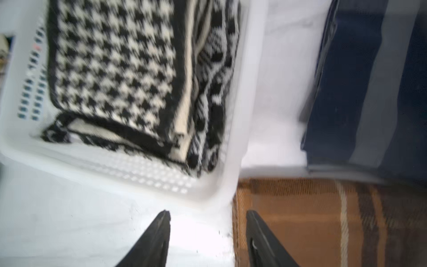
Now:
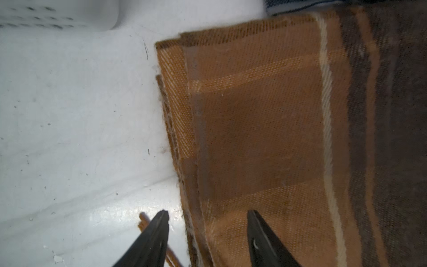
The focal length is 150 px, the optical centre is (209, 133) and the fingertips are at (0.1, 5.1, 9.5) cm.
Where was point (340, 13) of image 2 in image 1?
[359, 190]
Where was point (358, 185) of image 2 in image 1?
out of view
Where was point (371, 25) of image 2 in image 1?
[382, 206]
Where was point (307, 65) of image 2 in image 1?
[330, 221]
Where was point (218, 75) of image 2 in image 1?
[269, 214]
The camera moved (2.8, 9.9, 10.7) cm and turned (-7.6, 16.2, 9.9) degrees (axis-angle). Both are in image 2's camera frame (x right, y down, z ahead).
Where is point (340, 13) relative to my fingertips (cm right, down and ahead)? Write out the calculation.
Match in image 1: (359, 190)
Lens distortion: small, but non-square pixels can throw off triangulation
Depth: about 12.0 cm
Right of the camera: about 10.5 cm
Down from the camera: about -9.0 cm
Offset = (right, down, depth) - fingertips = (10.5, -9.0, 12.0) - (0.1, 5.1, 9.5) = (10.4, -14.1, 2.5) cm
Would the fingertips close on that exact spot? no
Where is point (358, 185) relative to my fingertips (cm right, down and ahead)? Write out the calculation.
Match in image 1: out of view, so can't triangulate
Depth: about 13.6 cm
Right of the camera: about 13.6 cm
Down from the camera: about 4.4 cm
Offset = (right, down, depth) - fingertips = (13.6, 4.4, 13.6) - (0.1, 5.1, 9.5) = (13.5, -0.7, 4.1) cm
Would the fingertips close on that exact spot? no
